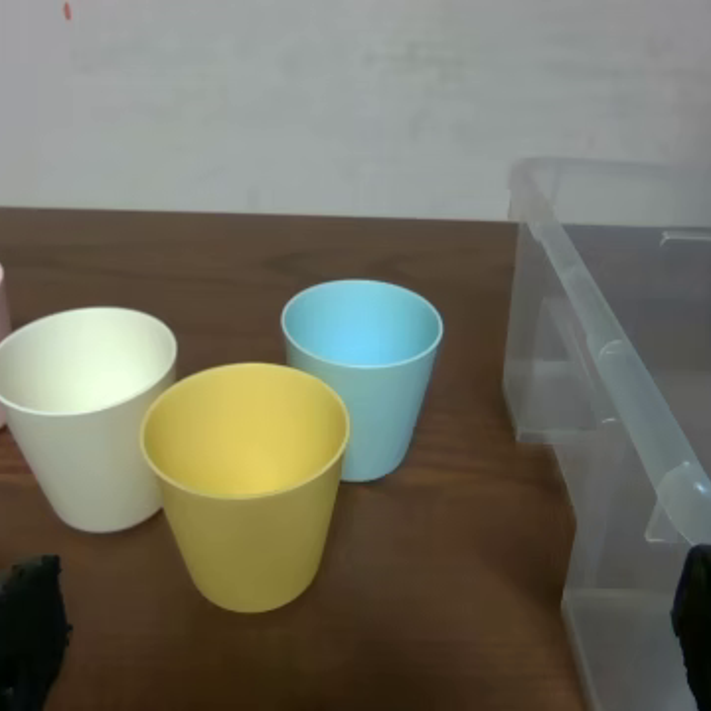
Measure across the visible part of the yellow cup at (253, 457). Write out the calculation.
Physical size ≈ 9.9 cm
Opposite edges: (223, 369), (299, 591)
Size in the image = √((299 - 223)² + (591 - 369)²) = 235 px
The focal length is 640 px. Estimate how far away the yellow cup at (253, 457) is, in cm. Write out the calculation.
Distance = focal length × physical size / size in the image = 640 × 9.9 / 235 = 27.0 cm
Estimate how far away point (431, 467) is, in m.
0.346
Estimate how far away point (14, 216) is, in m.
0.573
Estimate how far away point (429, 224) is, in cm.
60.6
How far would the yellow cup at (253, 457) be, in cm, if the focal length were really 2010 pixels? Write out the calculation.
Distance = focal length × physical size / size in the image = 2010 × 9.9 / 235 = 84.7 cm
